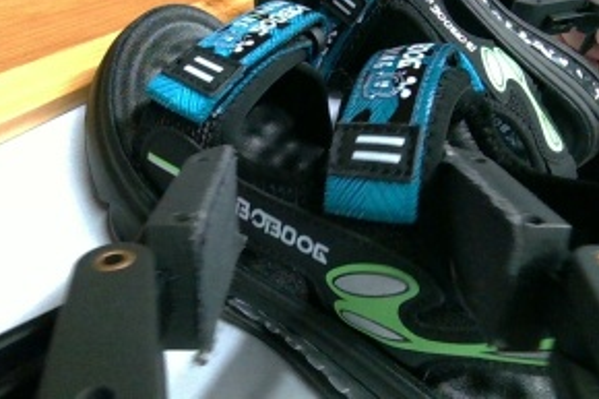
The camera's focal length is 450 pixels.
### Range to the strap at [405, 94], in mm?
111 mm

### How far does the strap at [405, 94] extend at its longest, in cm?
5.1 cm

